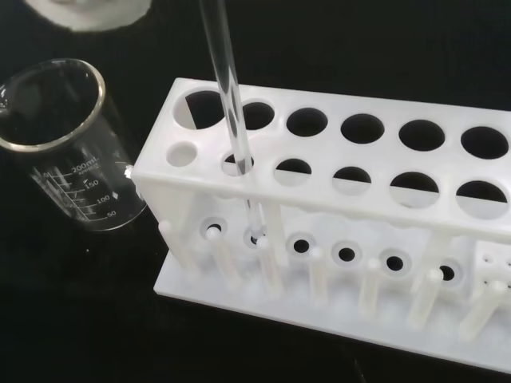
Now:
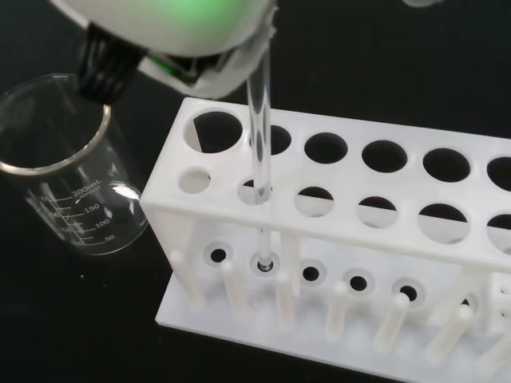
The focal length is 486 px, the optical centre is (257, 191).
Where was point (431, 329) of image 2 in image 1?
[413, 295]
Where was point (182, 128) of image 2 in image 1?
[172, 106]
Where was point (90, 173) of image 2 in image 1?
[89, 151]
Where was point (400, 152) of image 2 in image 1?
[378, 125]
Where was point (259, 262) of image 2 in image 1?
[252, 236]
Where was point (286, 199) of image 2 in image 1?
[266, 170]
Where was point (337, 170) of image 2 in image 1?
[316, 142]
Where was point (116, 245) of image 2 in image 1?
[118, 221]
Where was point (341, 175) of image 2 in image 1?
[319, 147]
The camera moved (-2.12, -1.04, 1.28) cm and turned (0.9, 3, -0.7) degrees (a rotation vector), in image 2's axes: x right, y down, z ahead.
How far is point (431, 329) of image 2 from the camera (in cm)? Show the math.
In image 1: (413, 295)
Lens distortion: small
Without the rotation = (413, 295) rotated by (-0.9, -3, 0.7) degrees = (385, 303)
Parallax in x = 385 - 431 = -46 px
Pixels from centre = 385 - 257 = 128 px
Depth = (focal length * move right - pixels from centre * move ahead) / parallax = (486 * (-2.12) - 128 * 1.28) / (-46) = (-1030.32 - 163.84) / (-46) = -1194.16 / (-46) = 26.0 cm
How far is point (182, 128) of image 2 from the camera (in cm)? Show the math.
In image 1: (172, 106)
Lens distortion: small
Without the rotation = (172, 106) rotated by (-0.9, -3, 0.7) degrees = (147, 112)
Parallax in x = 147 - 182 = -35 px
Pixels from centre = 147 - 257 = -110 px
Depth = (focal length * move right - pixels from centre * move ahead) / parallax = (486 * (-2.12) - (-110) * 1.28) / (-35) = (-1030.32 - (-140.8)) / (-35) = -889.52 / (-35) = 25.4 cm
